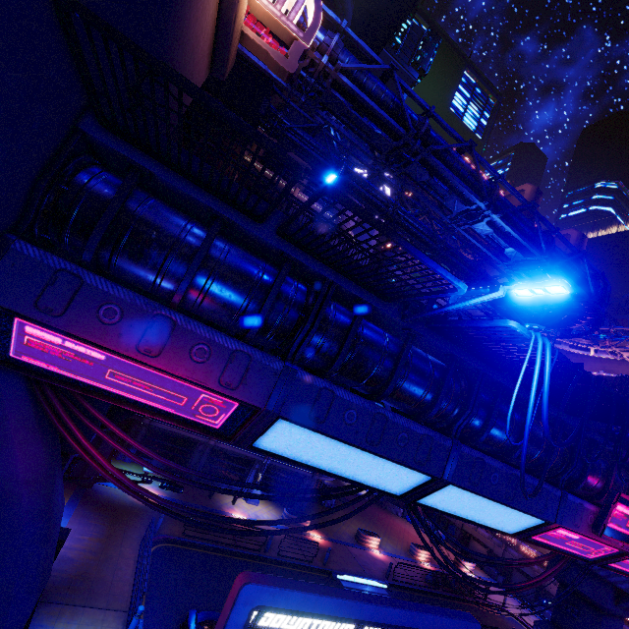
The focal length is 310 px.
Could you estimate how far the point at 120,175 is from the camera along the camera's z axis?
6.26 meters

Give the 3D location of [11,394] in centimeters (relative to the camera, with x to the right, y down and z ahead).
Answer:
(-566, 150, 588)

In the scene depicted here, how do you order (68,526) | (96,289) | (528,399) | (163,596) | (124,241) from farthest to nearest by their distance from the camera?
1. (68,526)
2. (163,596)
3. (528,399)
4. (124,241)
5. (96,289)

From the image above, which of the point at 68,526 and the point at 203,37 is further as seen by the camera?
the point at 68,526

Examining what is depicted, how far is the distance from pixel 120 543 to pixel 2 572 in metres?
11.5

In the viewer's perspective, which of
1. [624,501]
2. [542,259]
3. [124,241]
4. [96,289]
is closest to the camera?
[96,289]

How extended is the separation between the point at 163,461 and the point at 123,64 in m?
6.65

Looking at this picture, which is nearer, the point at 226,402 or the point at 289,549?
the point at 226,402

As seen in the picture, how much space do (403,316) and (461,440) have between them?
454 centimetres

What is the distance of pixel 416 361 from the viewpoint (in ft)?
25.9

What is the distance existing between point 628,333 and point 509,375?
277ft

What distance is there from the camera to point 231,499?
23969 mm

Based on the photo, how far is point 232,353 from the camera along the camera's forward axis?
232 inches

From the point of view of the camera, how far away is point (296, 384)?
6.38 metres

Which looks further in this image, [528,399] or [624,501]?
[624,501]

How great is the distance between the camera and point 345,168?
21.4m

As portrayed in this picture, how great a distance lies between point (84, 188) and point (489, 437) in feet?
36.5

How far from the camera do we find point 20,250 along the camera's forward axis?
15.4ft

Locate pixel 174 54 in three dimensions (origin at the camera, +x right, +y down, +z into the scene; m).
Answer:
(-3.06, -5.68, 6.88)

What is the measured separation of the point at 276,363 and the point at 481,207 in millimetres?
14851

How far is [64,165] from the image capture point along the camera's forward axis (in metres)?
5.13

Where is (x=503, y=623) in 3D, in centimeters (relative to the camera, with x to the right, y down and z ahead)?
(1448, 2366, 2408)

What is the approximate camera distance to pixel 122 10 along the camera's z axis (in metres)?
4.56
